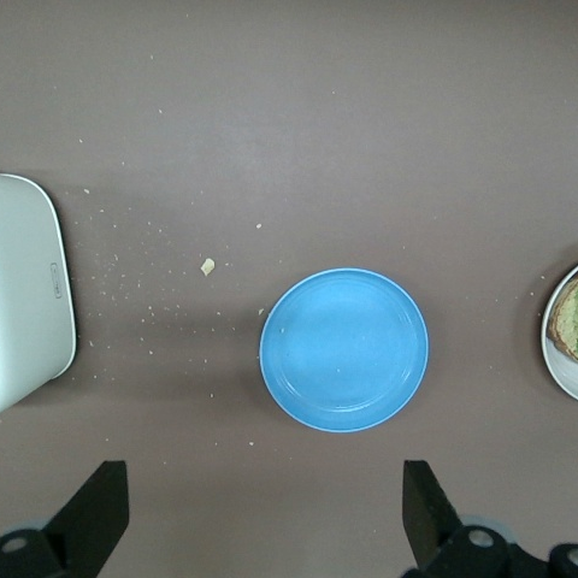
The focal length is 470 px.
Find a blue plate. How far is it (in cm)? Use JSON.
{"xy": [344, 342], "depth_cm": 56.3}
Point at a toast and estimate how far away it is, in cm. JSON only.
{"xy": [564, 330], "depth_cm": 56.2}
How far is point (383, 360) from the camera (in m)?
0.568
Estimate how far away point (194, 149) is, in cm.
52.2
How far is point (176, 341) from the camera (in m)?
0.556
